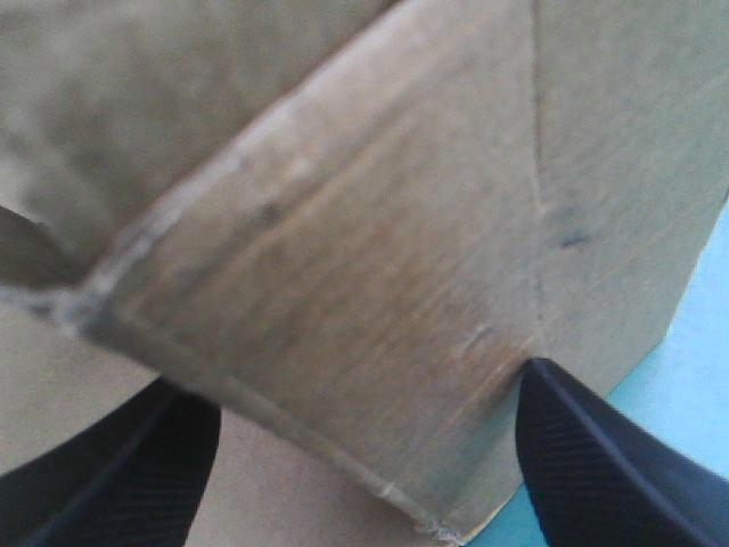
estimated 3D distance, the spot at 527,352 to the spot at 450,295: 0.042 meters
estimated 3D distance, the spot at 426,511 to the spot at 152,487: 0.073 meters
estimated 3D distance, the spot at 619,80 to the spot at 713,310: 0.154 meters
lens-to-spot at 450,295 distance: 0.087 meters
